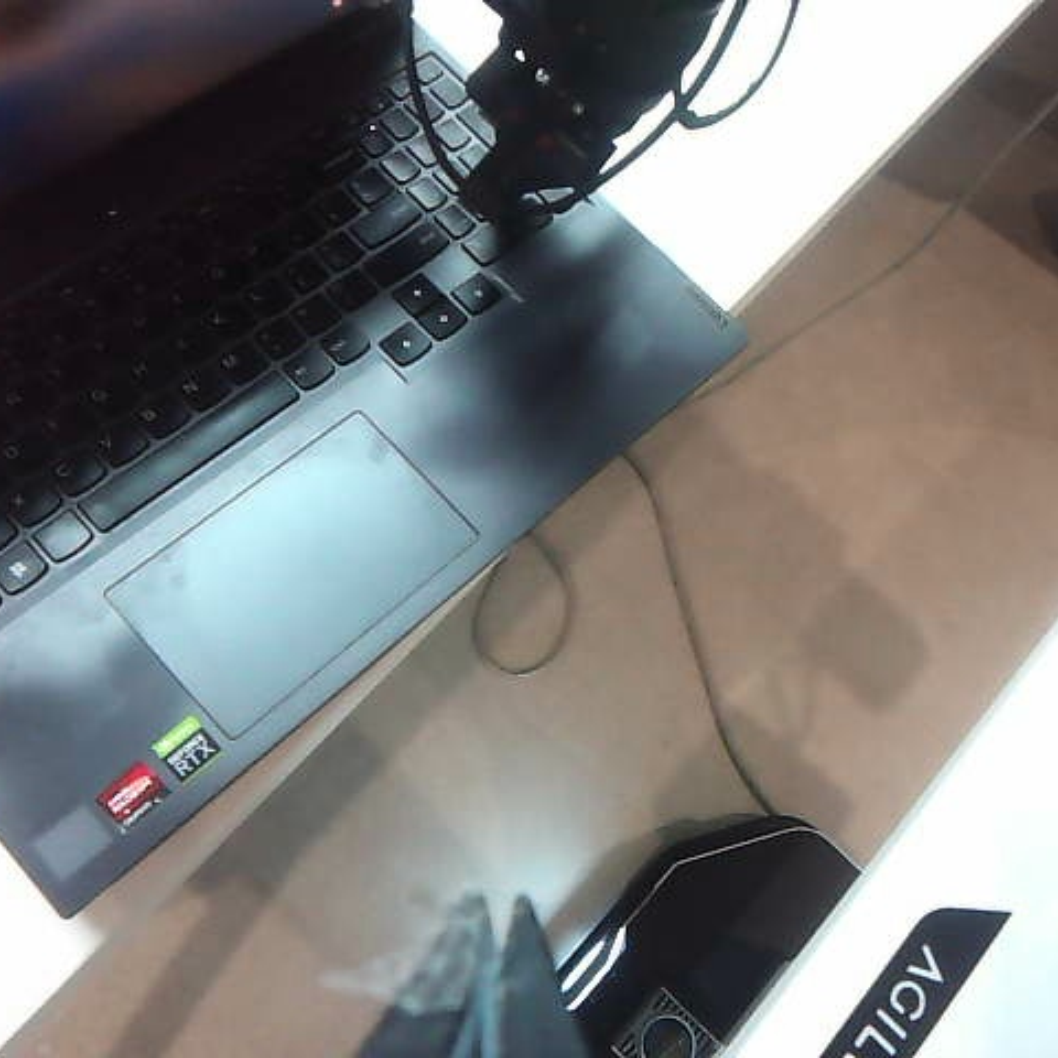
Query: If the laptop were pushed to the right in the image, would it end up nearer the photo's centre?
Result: Yes
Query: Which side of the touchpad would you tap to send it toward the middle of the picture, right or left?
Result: Left
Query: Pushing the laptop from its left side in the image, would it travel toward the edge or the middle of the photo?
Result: The middle
